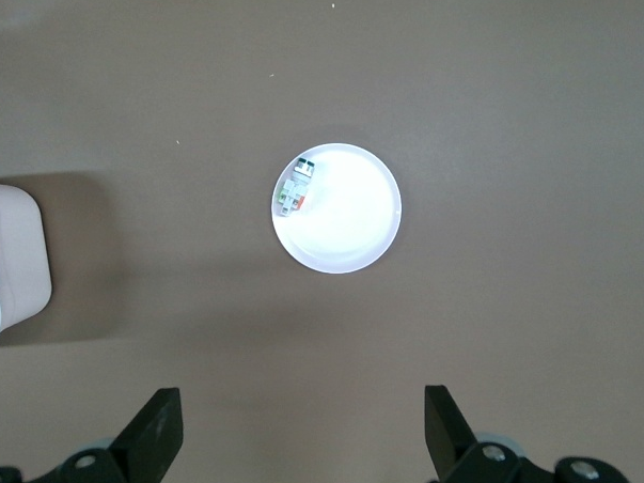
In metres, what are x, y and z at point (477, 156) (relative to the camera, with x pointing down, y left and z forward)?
(-0.123, -0.225, 0.591)

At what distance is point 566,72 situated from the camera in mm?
573

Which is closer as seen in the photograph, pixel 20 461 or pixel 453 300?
pixel 453 300

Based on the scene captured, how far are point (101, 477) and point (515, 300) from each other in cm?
61.5

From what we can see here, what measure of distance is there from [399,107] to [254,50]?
0.733 ft

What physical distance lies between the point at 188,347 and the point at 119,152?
31.3 cm

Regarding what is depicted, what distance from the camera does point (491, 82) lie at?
0.580 m

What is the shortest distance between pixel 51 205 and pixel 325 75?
0.456 metres

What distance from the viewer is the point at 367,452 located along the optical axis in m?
0.645

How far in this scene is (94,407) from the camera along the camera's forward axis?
662 millimetres

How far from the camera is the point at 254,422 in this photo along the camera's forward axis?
0.650m

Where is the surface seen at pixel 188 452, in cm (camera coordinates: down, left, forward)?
(33.9, 21.4, 66.1)

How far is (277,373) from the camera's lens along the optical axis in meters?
0.640

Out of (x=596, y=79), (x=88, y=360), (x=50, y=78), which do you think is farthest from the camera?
(x=88, y=360)

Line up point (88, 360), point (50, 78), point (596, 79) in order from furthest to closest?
point (88, 360)
point (50, 78)
point (596, 79)

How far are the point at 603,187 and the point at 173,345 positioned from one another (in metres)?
0.685

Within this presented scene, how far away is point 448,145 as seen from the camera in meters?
0.592

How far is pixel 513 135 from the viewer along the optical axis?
0.585m

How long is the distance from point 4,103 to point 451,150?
0.662m

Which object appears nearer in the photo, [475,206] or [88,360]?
[475,206]

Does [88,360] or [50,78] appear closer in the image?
[50,78]

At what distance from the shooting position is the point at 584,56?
569 millimetres

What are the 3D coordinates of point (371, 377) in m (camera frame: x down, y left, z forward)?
(0.209, -0.076, 0.632)
